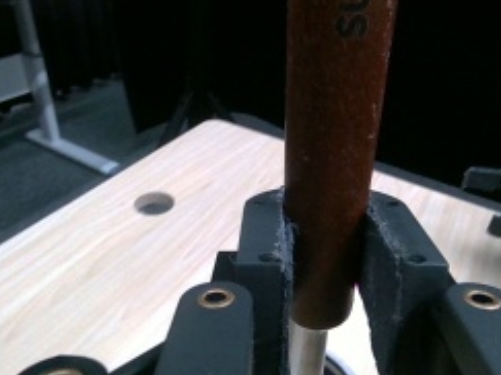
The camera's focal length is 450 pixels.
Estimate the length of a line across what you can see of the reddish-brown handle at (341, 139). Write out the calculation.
Real size ~ 1.7 cm
Endpoints: (286, 138), (376, 141)
Size in pixels = sqrt((376 - 286)**2 + (141 - 138)**2) = 90 px
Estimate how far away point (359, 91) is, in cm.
7.7
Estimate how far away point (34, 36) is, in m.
1.72
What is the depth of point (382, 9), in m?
0.07
